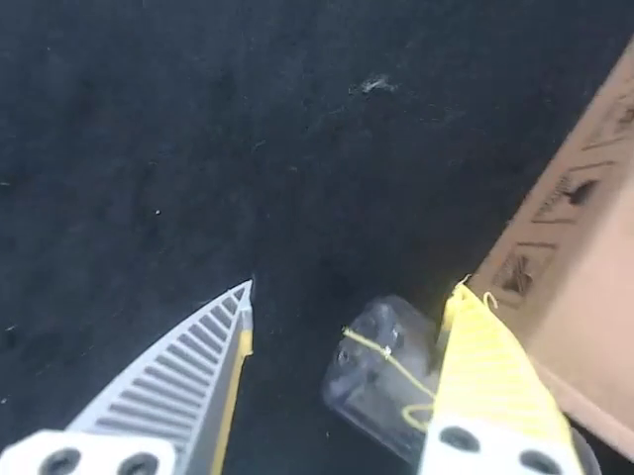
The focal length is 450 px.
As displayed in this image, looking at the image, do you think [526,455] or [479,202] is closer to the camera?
[526,455]

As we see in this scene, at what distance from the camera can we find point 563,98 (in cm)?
17.3

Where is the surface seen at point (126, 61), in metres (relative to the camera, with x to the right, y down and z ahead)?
(-0.065, -0.061, 0.164)

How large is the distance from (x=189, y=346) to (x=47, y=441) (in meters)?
0.03

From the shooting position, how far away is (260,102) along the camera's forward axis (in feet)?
0.55

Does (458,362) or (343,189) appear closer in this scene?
(458,362)

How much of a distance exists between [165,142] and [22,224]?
5.8cm

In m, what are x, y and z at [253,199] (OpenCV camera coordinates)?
(-0.019, -0.011, 0.161)

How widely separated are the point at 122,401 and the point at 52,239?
9.5cm

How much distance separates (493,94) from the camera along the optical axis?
17.2 centimetres

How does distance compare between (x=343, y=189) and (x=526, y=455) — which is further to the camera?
(x=343, y=189)

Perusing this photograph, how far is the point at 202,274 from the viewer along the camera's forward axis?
0.520ft

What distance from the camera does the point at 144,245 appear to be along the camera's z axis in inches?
6.21

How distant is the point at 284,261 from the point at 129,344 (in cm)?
6.1

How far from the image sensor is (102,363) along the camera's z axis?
0.16 m

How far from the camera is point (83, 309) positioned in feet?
0.52

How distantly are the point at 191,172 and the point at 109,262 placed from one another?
4.2 centimetres

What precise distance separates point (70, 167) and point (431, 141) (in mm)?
132

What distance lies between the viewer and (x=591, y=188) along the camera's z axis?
0.445 ft

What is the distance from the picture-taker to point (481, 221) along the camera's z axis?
0.17 meters

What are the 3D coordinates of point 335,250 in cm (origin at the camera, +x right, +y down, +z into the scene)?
(1.1, 0.7, 16.2)
